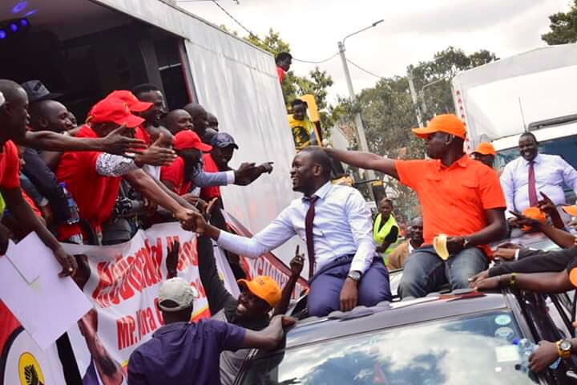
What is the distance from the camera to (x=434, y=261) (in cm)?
566

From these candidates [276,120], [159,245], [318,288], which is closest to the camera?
[318,288]

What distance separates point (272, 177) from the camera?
10.1 meters

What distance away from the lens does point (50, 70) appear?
27.7 ft

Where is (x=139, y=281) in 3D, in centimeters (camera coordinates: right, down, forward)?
(-99, 60, 595)

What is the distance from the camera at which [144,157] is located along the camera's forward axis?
5.00 m

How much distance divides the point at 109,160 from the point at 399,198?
35.3 m

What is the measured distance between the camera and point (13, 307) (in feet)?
14.1

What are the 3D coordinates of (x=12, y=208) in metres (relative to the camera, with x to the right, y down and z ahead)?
(-1.39, 0.08, 4.48)

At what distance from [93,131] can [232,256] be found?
2.81 m

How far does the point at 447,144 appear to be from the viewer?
6070 mm

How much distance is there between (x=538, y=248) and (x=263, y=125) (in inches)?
157

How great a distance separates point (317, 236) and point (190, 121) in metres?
2.05

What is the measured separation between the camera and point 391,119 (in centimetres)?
4581

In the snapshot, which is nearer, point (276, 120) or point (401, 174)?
point (401, 174)

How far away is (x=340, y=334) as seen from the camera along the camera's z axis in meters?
4.28

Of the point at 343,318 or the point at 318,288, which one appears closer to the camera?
the point at 343,318

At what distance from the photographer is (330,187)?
592 cm

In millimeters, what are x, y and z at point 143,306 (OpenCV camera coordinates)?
(-961, 755, 5891)

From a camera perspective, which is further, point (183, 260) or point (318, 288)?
point (183, 260)

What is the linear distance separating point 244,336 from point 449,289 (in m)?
1.72

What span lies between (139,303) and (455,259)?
81.1 inches

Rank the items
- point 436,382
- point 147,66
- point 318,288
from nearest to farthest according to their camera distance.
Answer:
point 436,382, point 318,288, point 147,66
